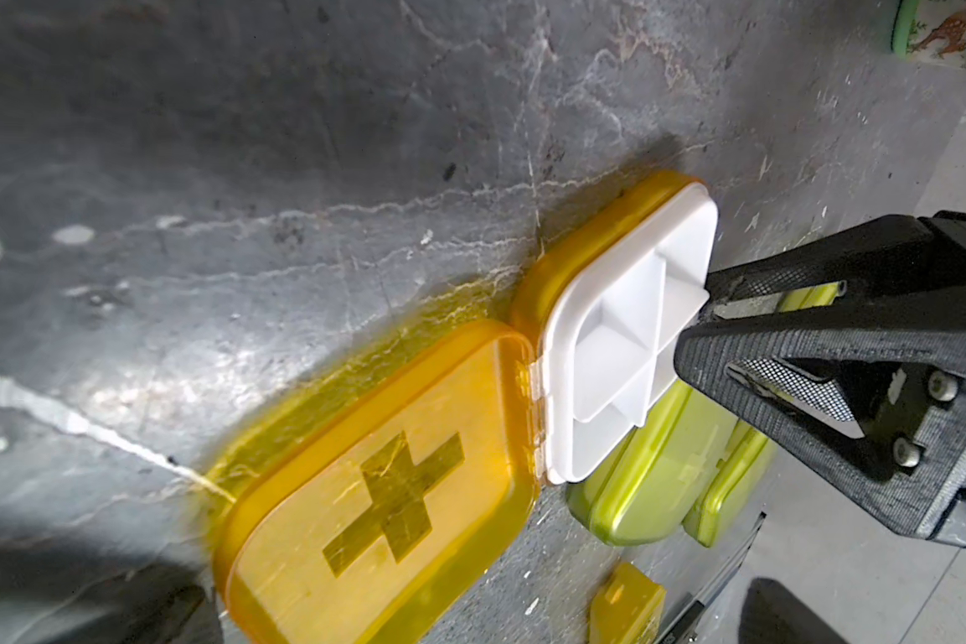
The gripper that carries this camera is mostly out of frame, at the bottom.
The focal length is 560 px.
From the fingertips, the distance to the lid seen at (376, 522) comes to 3.0 cm.
